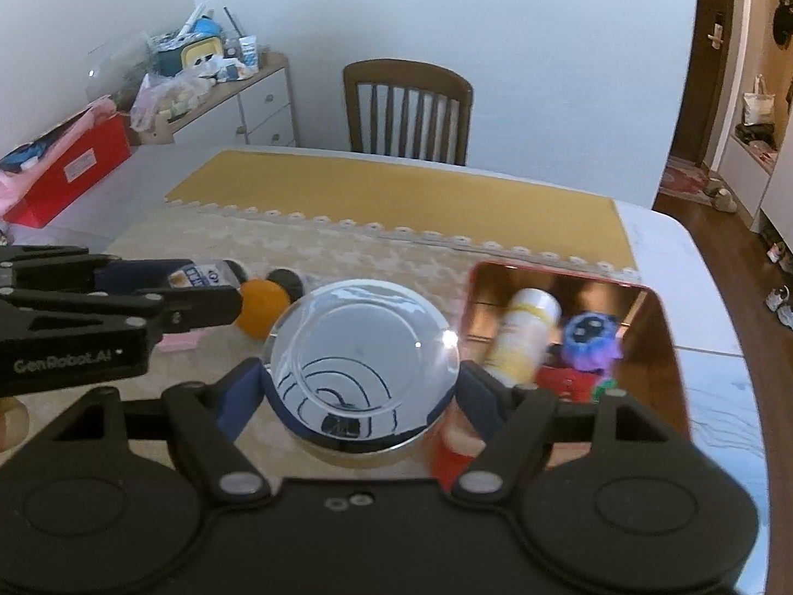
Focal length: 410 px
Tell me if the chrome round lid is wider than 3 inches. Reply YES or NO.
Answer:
NO
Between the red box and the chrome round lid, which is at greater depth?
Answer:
The red box
